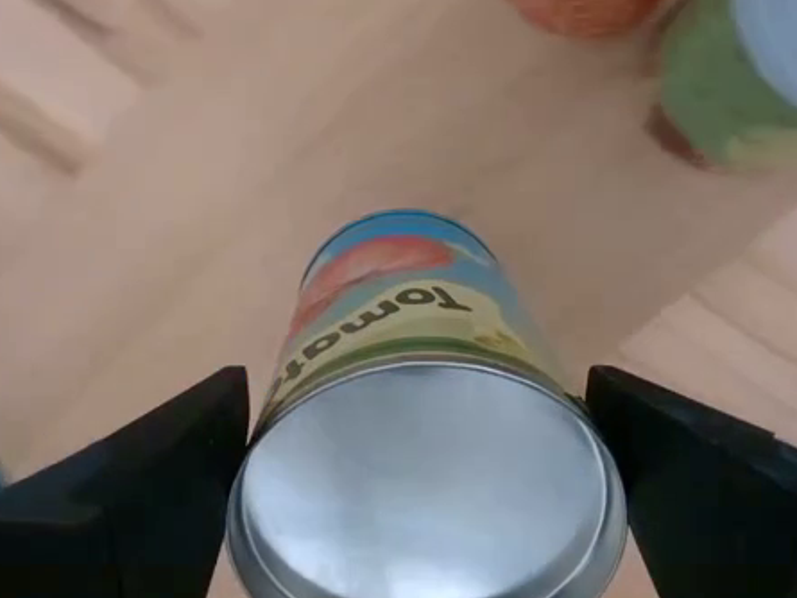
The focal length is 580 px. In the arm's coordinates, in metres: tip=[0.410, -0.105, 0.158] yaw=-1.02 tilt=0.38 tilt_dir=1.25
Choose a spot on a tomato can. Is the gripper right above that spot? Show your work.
Tomato can: pixel (419, 430)
Where the gripper would land: (426, 385)
Gap right in the picture ≈ 0.003 m
Gap up in the picture ≈ -0.002 m
Picture right, in the arm's axes = (cos(yaw), sin(yaw)) = (cos(-1.02), sin(-1.02)) = (0.523, -0.852)
Picture up, in the arm's axes = (-sin(yaw), cos(yaw)) = (0.852, 0.523)
Move = gap right × picture right + gap up × picture up = 0.003 × (0.523, -0.852) + (-0.002) × (0.852, 0.523) = (0.000, -0.004) m
Target = tip + move = (0.410, -0.105) + (0.000, -0.004) = (0.410, -0.109) m
Length of the move = √(0.000² + (-0.004)²) = 0.004 m
Lined up (within 0.02 m)? 0.004 < 0.02, so yes
